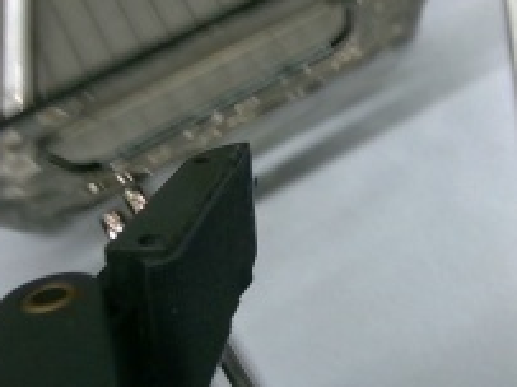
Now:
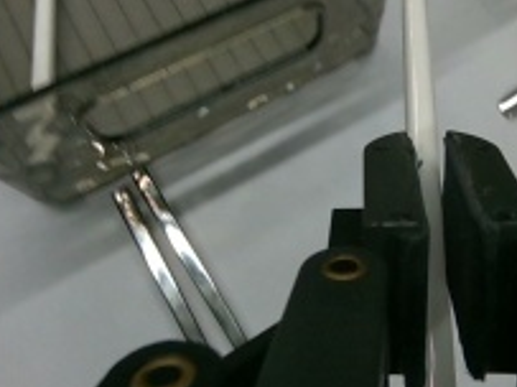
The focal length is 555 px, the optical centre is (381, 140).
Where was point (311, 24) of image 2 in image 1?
[337, 19]
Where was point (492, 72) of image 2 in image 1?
out of view
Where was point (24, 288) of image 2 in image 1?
hidden
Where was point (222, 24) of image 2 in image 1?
[214, 35]
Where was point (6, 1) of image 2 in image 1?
out of view
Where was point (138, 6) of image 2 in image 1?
out of view
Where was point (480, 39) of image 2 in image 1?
out of view
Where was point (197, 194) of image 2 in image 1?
hidden
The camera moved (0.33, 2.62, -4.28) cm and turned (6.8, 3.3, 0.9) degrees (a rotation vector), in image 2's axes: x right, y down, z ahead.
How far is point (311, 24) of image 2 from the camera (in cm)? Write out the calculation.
Match in image 1: (337, 19)
Lens distortion: small
With the camera's turn undone = (337, 19) rotated by (-6.8, -3.3, -0.9) degrees = (304, 87)
Shift in y = 87 − 24 = 63 px
Pixels from centre = 87 − 140 = -53 px
Depth = (focal length × move down − pixels from centre × move ahead) ÷ shift = (555 × 2.62 − (-53) × (-4.28)) ÷ 63 = (1454.1 − 226.84) ÷ 63 = 1227.26 ÷ 63 = 19.5 cm
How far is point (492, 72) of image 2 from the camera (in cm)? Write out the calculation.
Match in image 1: out of view, so can't triangulate
Depth by eye ≈ 25.1 cm
